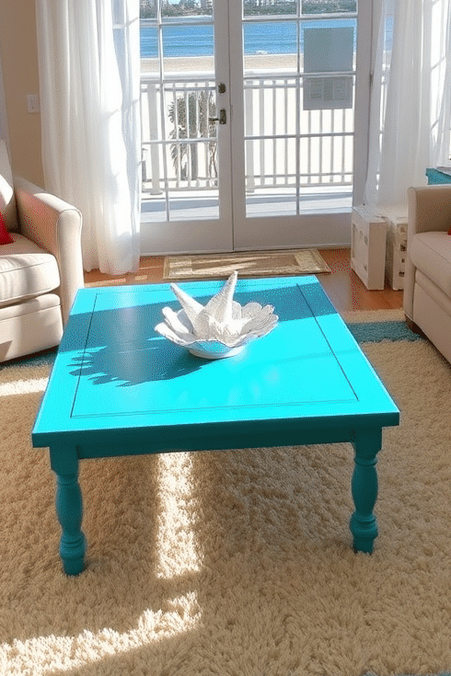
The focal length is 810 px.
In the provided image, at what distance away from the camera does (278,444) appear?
87.5 inches

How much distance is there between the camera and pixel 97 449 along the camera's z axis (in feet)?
7.23

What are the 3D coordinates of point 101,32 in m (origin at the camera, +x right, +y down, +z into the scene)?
(-0.69, -1.70, 4.34)

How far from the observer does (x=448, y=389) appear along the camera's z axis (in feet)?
10.8

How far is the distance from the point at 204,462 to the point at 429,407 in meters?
0.91

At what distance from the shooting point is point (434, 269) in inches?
135

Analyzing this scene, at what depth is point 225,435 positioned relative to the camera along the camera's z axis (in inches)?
86.7

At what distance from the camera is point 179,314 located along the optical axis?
9.50 feet

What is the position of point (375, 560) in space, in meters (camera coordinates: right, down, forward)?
(0.42, 0.62, 2.34)

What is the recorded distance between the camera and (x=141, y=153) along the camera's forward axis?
4825mm

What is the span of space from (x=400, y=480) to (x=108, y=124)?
2.76 meters

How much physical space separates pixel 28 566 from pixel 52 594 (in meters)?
0.16

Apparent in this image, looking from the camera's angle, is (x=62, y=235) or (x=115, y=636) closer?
(x=115, y=636)

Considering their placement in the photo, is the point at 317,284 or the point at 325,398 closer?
the point at 325,398

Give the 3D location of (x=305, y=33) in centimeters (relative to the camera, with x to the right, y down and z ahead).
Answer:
(47, -181, 465)

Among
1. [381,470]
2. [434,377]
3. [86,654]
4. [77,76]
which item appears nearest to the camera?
[86,654]

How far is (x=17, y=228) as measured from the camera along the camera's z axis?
13.1ft

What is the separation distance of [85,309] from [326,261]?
2223 mm

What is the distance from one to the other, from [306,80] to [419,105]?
69cm

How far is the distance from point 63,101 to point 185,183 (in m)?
0.93

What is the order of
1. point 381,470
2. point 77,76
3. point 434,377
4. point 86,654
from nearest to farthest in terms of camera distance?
point 86,654, point 381,470, point 434,377, point 77,76

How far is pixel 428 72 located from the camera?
4.54 m
